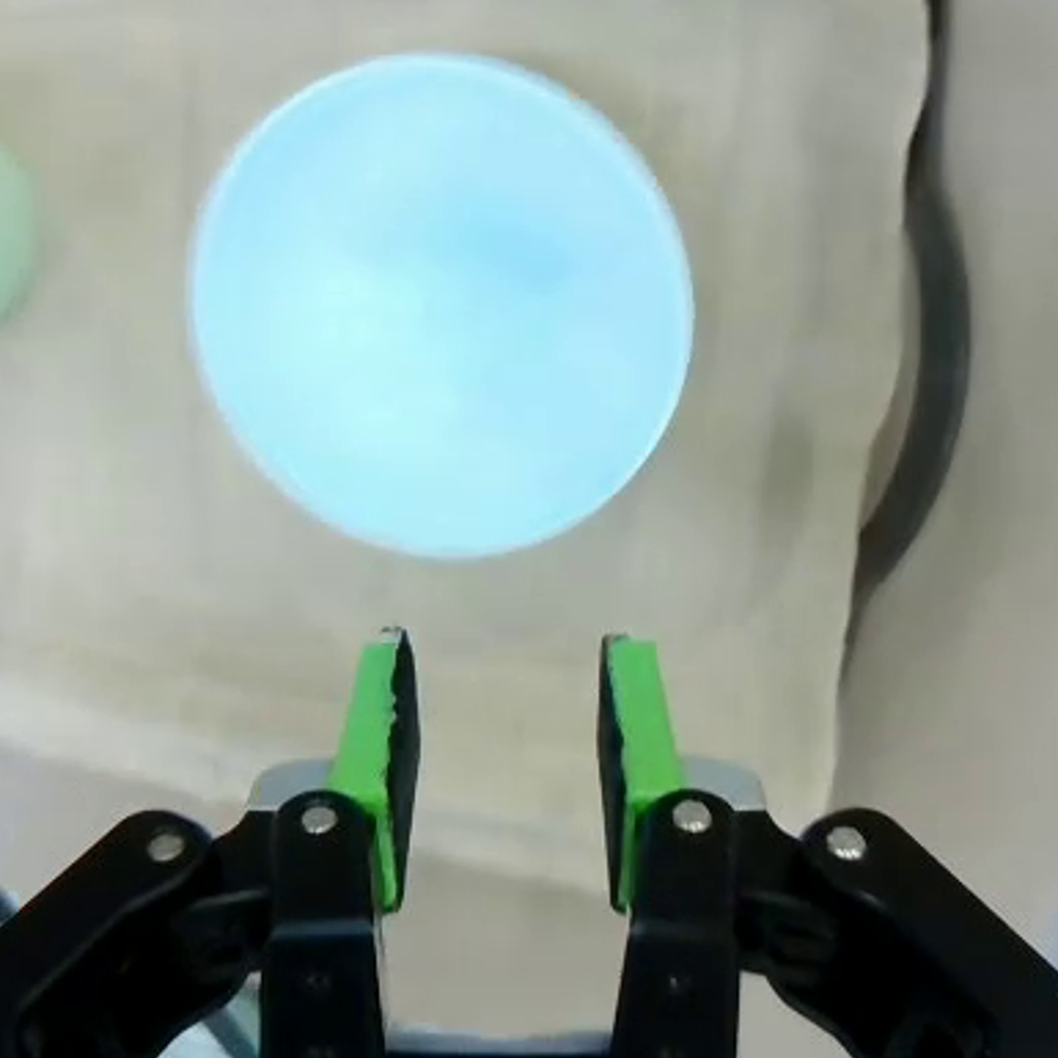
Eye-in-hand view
Locate a blue bowl with one point.
column 441, row 298
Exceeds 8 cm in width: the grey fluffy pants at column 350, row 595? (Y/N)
Not visible
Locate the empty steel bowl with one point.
Empty steel bowl not visible
